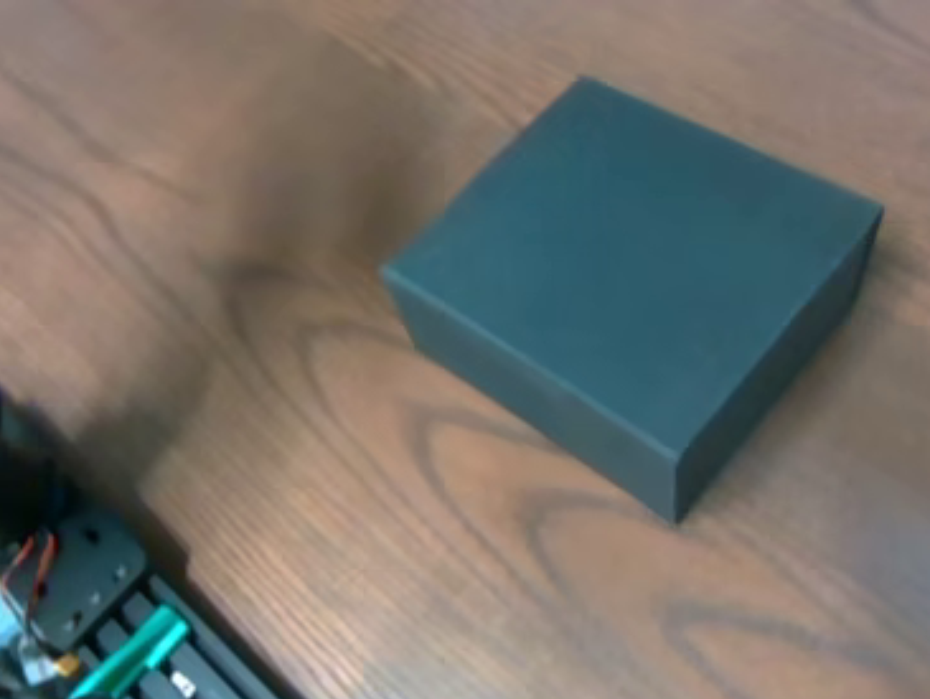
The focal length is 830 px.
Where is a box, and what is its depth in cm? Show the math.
Pixel: (623, 283)
Edge pixels: (526, 420), (720, 137)
Size in pixels = √((720 - 526)² + (420 - 137)²) = 343 px
Real size ≈ 19.1 cm
Depth = focal length · real size / size in pixels = 830 · 19.1 / 343 = 46.2 cm
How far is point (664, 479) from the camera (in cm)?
40.4
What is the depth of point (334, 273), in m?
0.577
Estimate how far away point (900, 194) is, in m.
0.524
